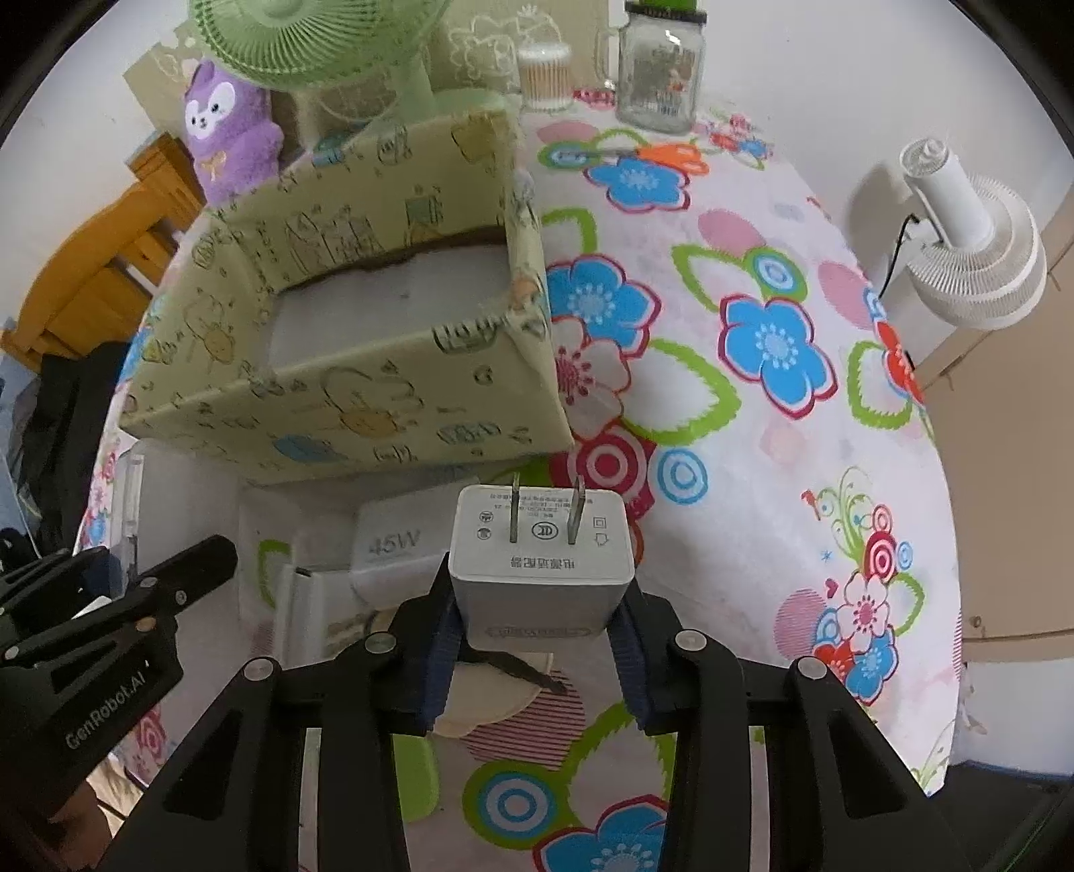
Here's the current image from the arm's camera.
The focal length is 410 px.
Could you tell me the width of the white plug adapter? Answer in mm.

Approximately 39 millimeters

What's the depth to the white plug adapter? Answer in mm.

Approximately 86 millimeters

